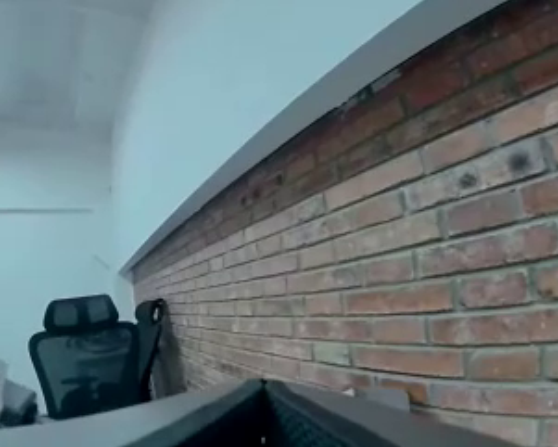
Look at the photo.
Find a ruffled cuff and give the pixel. no ruffled cuff in view
